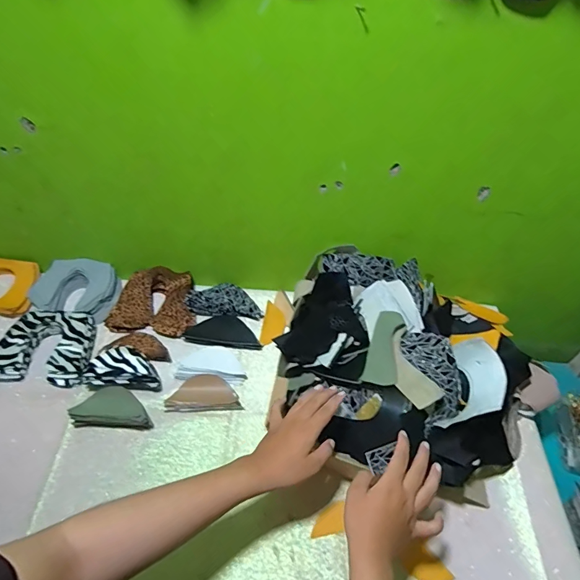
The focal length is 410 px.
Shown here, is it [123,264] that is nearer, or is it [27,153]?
[27,153]

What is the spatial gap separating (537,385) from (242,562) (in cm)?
53.8

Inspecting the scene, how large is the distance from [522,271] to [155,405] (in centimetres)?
70.9

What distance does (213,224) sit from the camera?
0.745 metres

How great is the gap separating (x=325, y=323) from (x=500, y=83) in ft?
1.371

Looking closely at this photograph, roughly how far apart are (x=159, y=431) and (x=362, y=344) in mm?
358

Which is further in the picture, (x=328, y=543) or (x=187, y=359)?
(x=187, y=359)

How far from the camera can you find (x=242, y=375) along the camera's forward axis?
28.48 inches

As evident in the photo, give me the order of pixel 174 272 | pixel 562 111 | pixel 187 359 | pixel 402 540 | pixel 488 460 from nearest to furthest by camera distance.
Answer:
pixel 402 540
pixel 562 111
pixel 488 460
pixel 187 359
pixel 174 272

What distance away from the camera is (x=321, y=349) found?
26.38 inches

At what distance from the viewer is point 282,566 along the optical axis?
0.547 m

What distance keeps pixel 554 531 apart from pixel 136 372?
667 millimetres

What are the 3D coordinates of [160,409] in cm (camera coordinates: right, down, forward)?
(-21.4, 19.8, 67.2)

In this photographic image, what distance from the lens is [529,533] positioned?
575mm

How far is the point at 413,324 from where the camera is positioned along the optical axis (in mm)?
625

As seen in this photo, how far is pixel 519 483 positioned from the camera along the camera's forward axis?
61.7cm

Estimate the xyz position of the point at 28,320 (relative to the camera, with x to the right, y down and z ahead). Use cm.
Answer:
(-47.3, 5.6, 73.4)

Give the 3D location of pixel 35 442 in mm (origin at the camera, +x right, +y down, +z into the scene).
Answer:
(-391, 234, 623)

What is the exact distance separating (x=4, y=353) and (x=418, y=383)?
2.209 ft

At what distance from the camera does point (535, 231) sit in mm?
687

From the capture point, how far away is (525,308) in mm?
852

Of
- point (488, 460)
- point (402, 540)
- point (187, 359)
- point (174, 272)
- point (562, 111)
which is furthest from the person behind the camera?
point (174, 272)

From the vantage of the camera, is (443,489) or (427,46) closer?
(427,46)
